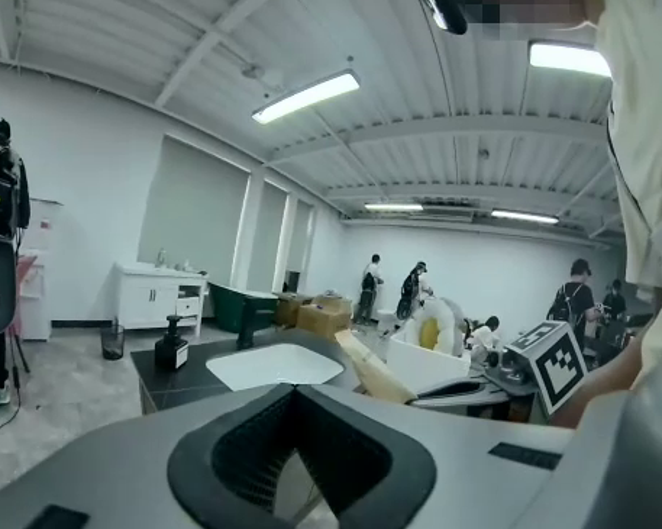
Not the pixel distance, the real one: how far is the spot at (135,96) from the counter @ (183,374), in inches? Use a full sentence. As the crow flies, the spot at (135,96) to the counter @ (183,374) is 118.8 in.
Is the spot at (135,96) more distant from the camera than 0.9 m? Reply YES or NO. YES
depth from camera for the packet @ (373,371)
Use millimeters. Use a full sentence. In this image, the depth of the packet @ (373,371) is roughly 226 mm.
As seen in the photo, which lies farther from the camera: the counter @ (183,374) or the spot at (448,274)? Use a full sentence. Checking the counter @ (183,374) against the spot at (448,274), the farther from the camera turns out to be the spot at (448,274).
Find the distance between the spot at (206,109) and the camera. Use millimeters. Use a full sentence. From where the picture was taken, the spot at (206,109) is about 2196 mm away.
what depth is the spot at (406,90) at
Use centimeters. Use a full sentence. Along the camera's viewing axis, the spot at (406,90) is 180.5 cm out.
